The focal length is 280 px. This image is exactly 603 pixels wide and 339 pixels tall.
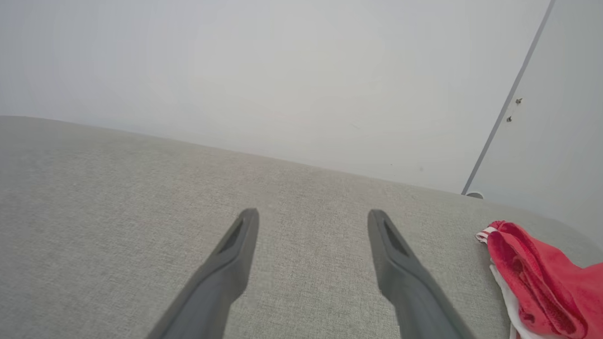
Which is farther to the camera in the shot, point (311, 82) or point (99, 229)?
point (311, 82)

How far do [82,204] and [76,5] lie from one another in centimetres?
51.2

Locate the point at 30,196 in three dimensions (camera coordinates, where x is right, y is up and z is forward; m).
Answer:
(-0.285, -0.028, 0.288)

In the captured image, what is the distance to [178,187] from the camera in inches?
12.87

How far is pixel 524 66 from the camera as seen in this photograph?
0.478 meters

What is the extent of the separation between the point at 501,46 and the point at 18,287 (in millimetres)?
672

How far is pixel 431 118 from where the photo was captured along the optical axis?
52.6 centimetres

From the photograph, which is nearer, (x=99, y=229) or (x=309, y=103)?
(x=99, y=229)

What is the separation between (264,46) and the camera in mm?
526

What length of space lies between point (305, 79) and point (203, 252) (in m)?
0.397

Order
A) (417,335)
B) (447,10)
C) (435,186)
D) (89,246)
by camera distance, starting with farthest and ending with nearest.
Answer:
1. (435,186)
2. (447,10)
3. (89,246)
4. (417,335)

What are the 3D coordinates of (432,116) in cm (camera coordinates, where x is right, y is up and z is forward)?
(25.2, 10.2, 52.4)

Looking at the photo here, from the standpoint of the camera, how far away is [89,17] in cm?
55.7

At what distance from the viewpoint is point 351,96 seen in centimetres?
53.7

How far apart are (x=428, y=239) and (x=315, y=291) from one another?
5.69 inches

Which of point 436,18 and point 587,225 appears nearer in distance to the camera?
point 436,18

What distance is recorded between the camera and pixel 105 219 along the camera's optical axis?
267 mm

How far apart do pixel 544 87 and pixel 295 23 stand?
500 mm

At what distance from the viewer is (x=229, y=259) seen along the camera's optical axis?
3.26 inches

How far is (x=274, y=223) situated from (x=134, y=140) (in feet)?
0.982

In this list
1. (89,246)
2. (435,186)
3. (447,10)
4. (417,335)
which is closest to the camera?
(417,335)

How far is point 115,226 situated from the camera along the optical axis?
261 millimetres

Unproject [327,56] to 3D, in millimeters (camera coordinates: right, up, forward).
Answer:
(49, 209, 511)
